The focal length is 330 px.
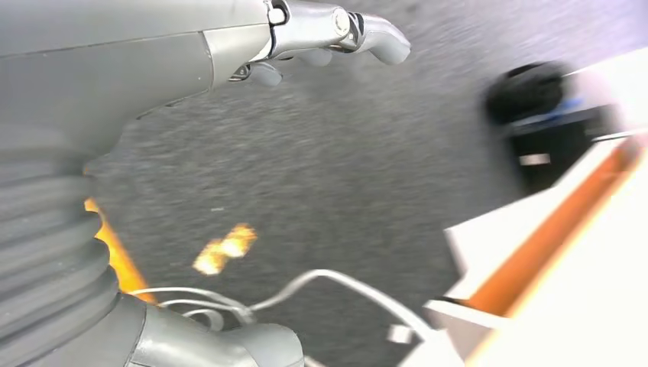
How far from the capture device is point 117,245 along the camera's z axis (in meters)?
0.967
